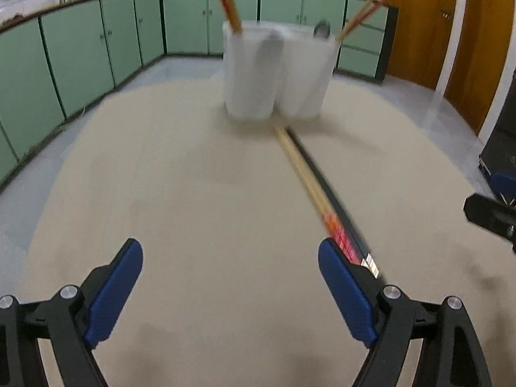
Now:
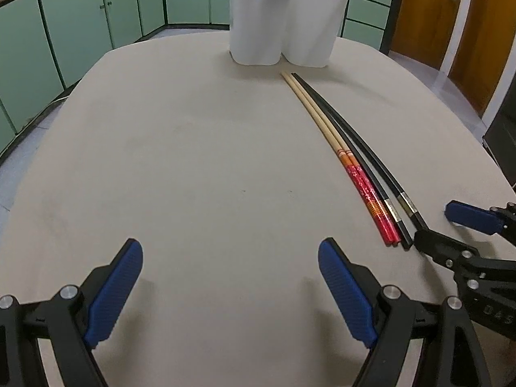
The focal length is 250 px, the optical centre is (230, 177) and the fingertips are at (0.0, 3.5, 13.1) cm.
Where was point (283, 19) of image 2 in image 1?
[275, 77]
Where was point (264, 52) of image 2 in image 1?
[257, 108]
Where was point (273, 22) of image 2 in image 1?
[265, 80]
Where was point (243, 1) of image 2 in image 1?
[237, 60]
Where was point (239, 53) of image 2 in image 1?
[233, 109]
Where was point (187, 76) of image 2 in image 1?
[185, 133]
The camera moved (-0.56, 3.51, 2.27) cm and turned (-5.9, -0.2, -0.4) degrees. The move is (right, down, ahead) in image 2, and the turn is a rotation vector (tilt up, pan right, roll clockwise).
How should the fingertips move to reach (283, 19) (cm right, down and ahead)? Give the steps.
Same point in image 1: (275, 77)
Lens distortion: too large to triangulate
Depth ≈ 25.6 cm
Right of the camera ≈ 6.4 cm
Down from the camera ≈ -19.2 cm
Offset = (right, down, depth) - fingertips = (6.4, -19.2, 25.6) - (0.0, 3.5, 13.1) = (6.4, -22.7, 12.5) cm
Would the fingertips close on that exact spot? no
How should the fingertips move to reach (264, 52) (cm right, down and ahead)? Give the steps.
Same point in image 1: (257, 108)
Lens distortion: too large to triangulate
Depth ≈ 29.2 cm
Right of the camera ≈ 4.4 cm
Down from the camera ≈ -16.1 cm
Offset = (right, down, depth) - fingertips = (4.4, -16.1, 29.2) - (0.0, 3.5, 13.1) = (4.4, -19.6, 16.1) cm
Would the fingertips close on that exact spot? no
